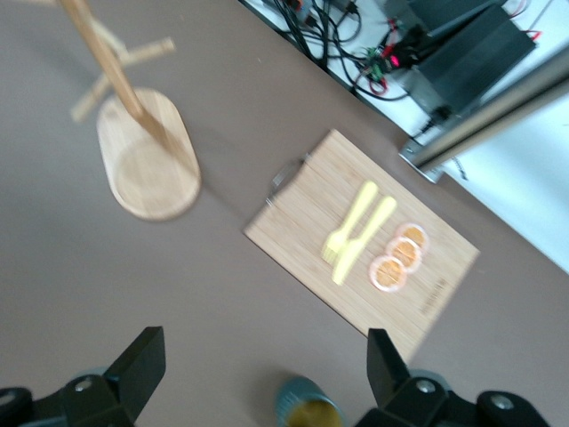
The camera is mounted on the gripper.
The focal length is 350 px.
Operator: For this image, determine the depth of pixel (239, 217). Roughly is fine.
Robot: Its depth is about 56 cm.
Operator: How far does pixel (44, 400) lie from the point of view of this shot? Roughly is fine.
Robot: 10 cm.
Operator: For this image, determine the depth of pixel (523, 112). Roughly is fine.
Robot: Around 38 cm.
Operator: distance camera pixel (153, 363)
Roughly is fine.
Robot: Its depth is about 14 cm.
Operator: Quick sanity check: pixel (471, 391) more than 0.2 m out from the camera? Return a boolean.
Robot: true
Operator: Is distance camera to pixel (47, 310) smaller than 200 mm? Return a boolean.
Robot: false
